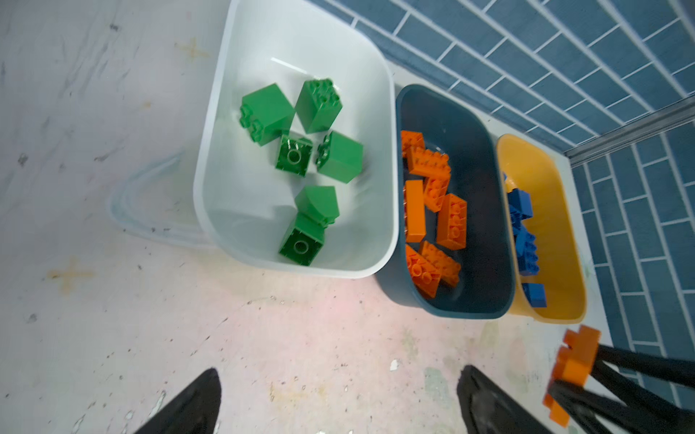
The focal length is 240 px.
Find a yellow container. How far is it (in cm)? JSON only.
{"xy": [527, 165], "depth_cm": 39.7}
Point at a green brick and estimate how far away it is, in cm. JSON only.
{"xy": [266, 109], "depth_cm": 22.8}
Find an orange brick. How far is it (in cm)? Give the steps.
Location: (452, 214)
Opposite edges: (450, 249), (453, 194)
Apparent size = √((453 - 450)² + (249 - 194)²) = 55 px
True size ≈ 7.1 cm
Distance = focal length × true size / apparent size = 240 × 7.1 / 55 = 31.0 cm
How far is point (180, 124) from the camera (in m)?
0.226
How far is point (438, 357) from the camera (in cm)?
29.5
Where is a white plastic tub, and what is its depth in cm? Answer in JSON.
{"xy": [286, 44], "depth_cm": 26.3}
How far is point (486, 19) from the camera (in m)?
0.353
